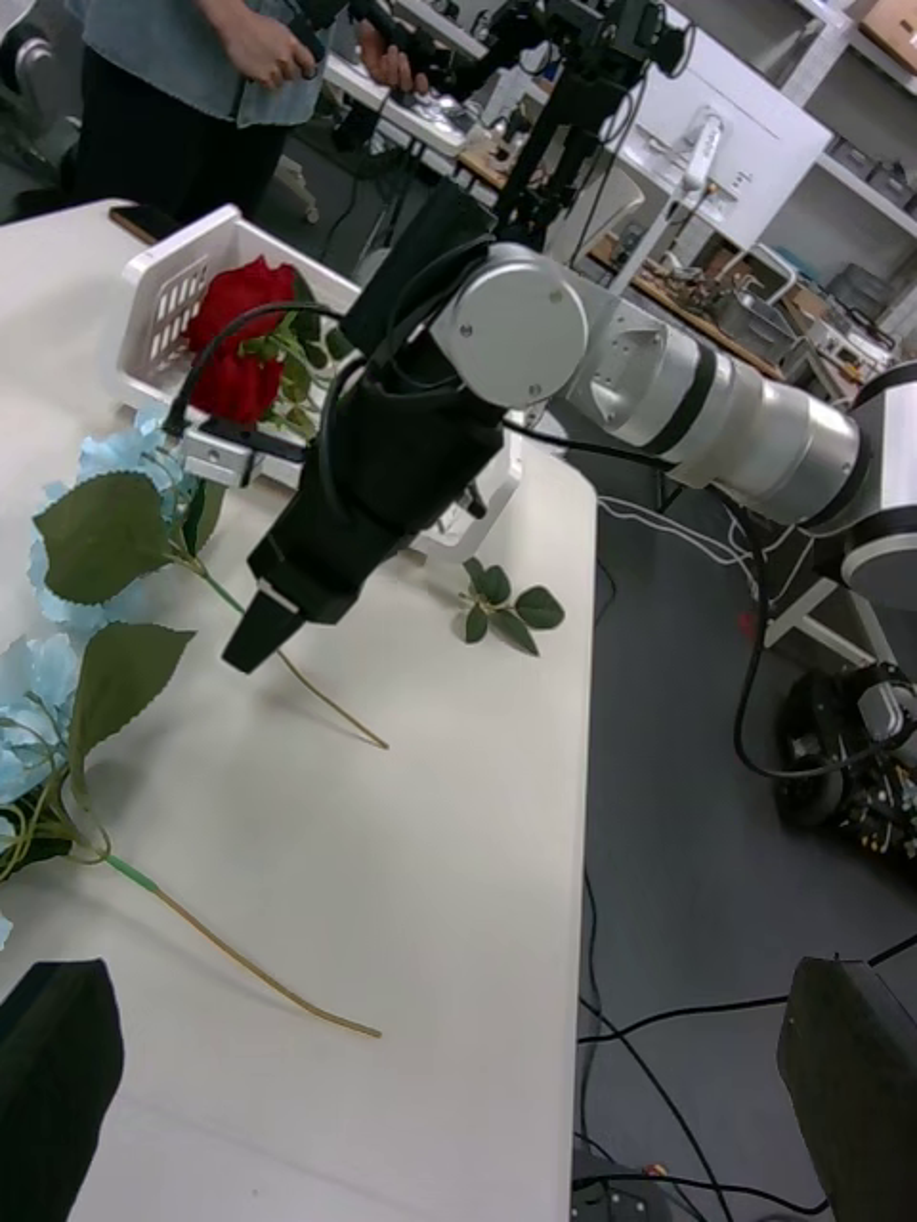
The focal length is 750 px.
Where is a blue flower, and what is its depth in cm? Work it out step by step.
Location: (37, 690)
Endpoints: (40, 642), (40, 783)
Apparent span = 783 − 642 = 141 px
True span ≈ 7.1 cm
Depth = focal length × true span / apparent span = 750 × 7.1 / 141 = 37.8 cm
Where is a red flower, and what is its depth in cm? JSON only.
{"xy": [228, 384], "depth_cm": 63.7}
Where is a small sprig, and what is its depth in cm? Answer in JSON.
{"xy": [491, 596], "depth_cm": 72.7}
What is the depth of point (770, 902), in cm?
182.5
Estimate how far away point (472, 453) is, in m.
0.397
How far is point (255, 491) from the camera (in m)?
0.669
